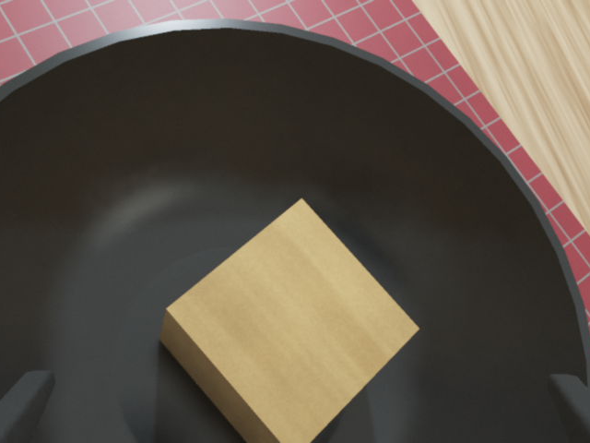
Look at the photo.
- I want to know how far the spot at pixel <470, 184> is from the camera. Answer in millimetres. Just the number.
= 188
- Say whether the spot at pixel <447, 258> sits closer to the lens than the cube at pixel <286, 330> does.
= no
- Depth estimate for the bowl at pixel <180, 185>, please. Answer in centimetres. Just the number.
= 19.4
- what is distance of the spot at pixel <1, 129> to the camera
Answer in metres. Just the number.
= 0.154
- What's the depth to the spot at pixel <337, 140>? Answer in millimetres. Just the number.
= 197
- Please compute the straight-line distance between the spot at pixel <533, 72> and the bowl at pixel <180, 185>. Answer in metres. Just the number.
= 0.159
